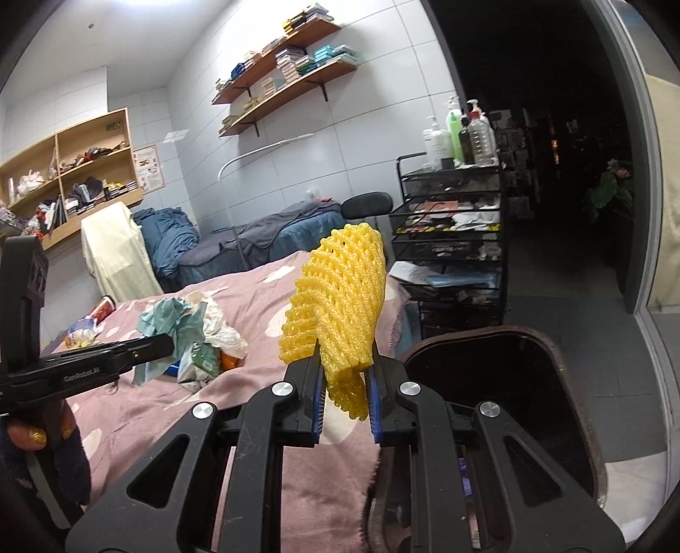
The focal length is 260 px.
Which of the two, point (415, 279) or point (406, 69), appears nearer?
point (415, 279)

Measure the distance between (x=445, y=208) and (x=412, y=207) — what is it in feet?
0.408

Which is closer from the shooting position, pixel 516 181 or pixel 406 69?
pixel 406 69

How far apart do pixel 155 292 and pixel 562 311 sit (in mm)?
2592

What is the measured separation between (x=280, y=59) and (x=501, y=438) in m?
1.772

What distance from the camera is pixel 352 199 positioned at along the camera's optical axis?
4.750ft

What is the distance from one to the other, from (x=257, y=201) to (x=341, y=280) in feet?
7.128

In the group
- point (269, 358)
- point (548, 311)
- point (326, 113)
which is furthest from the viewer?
point (326, 113)

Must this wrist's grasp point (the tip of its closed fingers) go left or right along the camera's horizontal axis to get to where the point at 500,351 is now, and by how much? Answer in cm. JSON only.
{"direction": "right", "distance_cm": 21.0}

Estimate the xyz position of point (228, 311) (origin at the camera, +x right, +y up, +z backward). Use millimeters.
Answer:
(-213, -68, -442)

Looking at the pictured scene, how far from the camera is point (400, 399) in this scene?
7.5cm

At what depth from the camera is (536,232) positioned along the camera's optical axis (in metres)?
2.169

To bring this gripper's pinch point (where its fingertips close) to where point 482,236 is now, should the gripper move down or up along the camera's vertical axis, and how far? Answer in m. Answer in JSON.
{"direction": "up", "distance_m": 0.140}

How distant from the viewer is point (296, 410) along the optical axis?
0.073 metres

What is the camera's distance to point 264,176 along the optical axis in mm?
1891

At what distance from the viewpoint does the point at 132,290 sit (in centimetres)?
134.7

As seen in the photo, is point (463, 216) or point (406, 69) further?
point (406, 69)

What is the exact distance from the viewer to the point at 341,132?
138.3 cm

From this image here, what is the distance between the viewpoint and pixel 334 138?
4.680 ft

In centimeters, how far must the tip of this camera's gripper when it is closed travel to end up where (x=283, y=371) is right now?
14.8

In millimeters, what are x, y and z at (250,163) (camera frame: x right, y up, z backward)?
(-785, 918, -1921)

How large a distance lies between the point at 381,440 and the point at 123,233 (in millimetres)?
2019

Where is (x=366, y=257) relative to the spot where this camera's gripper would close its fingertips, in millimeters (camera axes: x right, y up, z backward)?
(9, 45, -1)

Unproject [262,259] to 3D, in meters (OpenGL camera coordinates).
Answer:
(-0.371, 0.067, -1.137)

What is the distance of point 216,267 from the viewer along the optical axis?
1353 mm

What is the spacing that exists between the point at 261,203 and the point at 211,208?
94.2 cm

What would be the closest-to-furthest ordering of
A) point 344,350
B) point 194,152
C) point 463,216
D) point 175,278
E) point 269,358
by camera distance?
point 344,350, point 269,358, point 463,216, point 175,278, point 194,152
